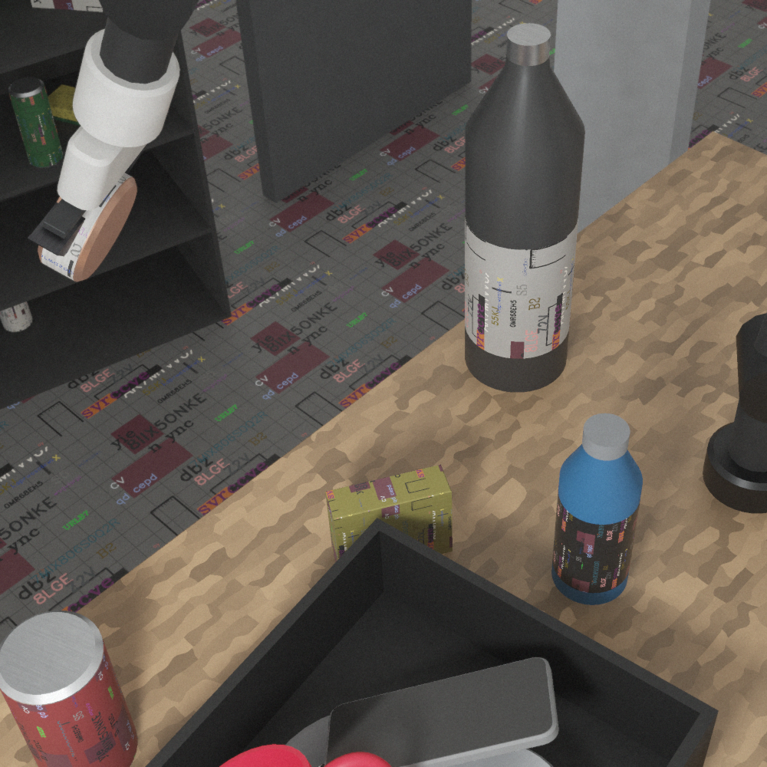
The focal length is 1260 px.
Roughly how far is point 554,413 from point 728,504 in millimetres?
162

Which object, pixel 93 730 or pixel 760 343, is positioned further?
pixel 760 343

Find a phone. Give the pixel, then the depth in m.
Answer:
(451, 718), 0.774 m

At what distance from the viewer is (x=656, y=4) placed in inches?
72.31

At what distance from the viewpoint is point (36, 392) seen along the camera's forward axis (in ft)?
7.188

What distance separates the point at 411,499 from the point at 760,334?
0.882ft

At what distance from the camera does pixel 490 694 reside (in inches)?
30.71

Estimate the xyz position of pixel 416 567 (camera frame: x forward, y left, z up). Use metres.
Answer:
(0.874, -0.023, -0.127)

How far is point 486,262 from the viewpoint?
3.209 ft

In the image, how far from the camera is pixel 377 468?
1.014m

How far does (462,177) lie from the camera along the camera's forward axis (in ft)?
8.464

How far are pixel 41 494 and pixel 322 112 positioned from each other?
0.961 meters

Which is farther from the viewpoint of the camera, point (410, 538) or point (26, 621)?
point (410, 538)

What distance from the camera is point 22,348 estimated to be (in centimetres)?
226.6

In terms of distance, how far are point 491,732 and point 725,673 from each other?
0.208m

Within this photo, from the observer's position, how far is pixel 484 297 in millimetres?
1006

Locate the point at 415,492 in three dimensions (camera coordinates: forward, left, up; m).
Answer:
(0.902, -0.023, -0.077)

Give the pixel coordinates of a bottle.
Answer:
[521, 219]
